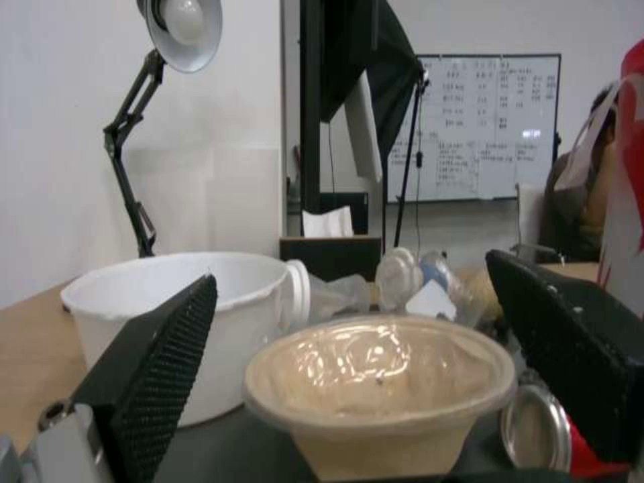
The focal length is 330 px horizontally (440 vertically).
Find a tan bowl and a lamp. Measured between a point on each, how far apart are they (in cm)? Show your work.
Tan bowl: at (379, 396), depth ≈ 28.6 cm
Lamp: at (184, 27), depth ≈ 47.2 cm
Offset across the image ≈ 42.4 cm
Depth offset = 47.2 - 28.6 = 18.6 cm
Straight-line distance = √(offset across the image² + depth offset²) = √(42.4² + 18.6²) = 46.3 cm
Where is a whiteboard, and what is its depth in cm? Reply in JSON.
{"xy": [488, 106], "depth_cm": 256.9}
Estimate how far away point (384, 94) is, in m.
1.325
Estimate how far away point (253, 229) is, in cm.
75.5
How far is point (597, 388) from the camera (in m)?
0.073
